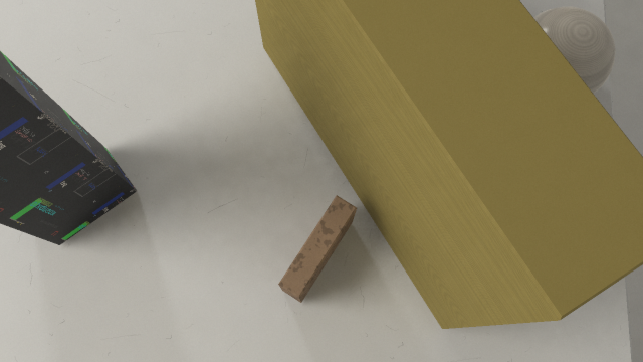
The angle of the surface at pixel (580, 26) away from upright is 82°.
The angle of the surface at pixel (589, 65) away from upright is 52°.
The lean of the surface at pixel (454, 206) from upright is 0°.
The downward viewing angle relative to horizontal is 74°.
